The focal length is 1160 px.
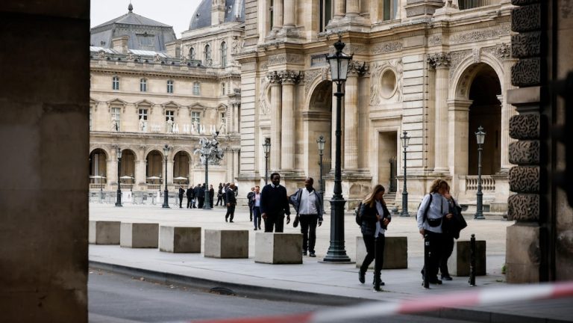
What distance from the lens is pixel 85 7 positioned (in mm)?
12664

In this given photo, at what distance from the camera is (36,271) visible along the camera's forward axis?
12.4 metres

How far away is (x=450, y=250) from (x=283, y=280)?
2922 mm

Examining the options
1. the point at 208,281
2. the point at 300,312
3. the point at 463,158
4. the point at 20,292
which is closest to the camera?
the point at 20,292

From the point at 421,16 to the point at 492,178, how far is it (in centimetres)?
889

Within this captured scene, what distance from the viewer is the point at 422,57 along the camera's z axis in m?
56.7

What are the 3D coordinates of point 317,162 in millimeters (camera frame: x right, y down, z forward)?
(1738, 63, 65375)

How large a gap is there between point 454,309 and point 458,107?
1599 inches

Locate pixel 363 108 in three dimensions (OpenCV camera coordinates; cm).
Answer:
(406, -277, 6128)

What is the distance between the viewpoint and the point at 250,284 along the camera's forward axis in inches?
749

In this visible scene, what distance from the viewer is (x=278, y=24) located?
216ft

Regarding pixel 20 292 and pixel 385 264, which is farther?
pixel 385 264

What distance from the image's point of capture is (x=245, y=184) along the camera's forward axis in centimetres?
6994

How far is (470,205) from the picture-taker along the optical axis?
53938mm

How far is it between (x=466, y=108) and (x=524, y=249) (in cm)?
3832

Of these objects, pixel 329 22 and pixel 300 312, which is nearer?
pixel 300 312

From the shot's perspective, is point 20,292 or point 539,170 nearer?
point 20,292

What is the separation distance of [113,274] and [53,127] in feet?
34.7

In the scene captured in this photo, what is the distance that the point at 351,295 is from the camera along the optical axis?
56.6 feet

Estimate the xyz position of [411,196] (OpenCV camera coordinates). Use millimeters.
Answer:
(6089, 1690, 56750)

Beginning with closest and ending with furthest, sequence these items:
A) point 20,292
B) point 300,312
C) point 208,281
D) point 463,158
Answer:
1. point 20,292
2. point 300,312
3. point 208,281
4. point 463,158

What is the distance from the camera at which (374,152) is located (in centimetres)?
6088

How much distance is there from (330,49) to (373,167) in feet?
21.4
